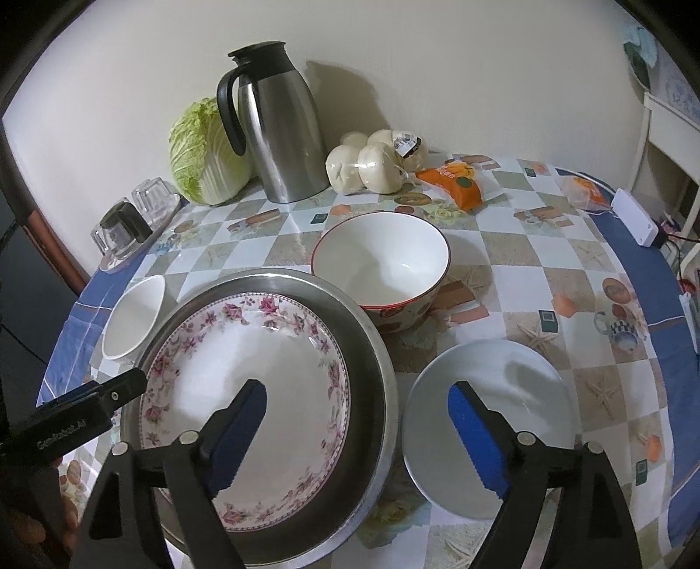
| 3D dist pixel 489,106 to pixel 184,268 | 59.1 cm. |
| pixel 467,293 to pixel 326,424 dist | 18.0 cm. |
| more distant: pixel 467,293 or pixel 570,210 | Pixel 570,210. |
| real distance pixel 570,210 to pixel 367,459 | 44.5 cm. |
| lens-to-pixel 184,268 distance | 35.3 cm. |
| measured depth of pixel 326,424 | 16.3 cm. |
| pixel 367,459 depth (from camera) | 13.0 cm. |
